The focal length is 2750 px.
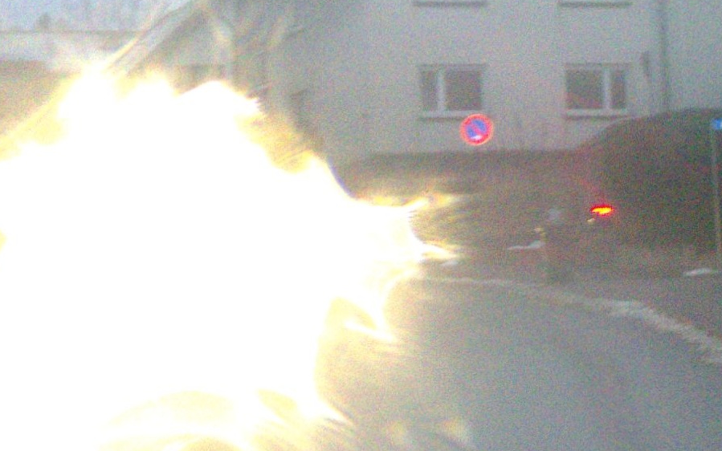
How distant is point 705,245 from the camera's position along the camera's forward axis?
43.8m

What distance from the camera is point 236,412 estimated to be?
19.1 meters

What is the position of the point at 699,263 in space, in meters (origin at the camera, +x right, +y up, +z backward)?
(5.37, -0.60, -43.93)

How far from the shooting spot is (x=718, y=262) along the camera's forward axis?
42.6 meters

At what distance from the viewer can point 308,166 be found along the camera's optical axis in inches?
2767

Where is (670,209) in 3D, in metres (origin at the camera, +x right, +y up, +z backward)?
(4.99, 0.26, -44.74)

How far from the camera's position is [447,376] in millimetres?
54286

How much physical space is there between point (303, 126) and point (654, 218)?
84.1ft

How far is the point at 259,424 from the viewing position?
1896 centimetres

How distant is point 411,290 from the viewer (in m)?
54.2

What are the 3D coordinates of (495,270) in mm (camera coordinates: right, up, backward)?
(2624, -883, -54191)

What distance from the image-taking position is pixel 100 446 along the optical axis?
683 inches

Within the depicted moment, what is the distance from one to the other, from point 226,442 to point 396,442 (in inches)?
65.8

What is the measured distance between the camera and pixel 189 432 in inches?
712
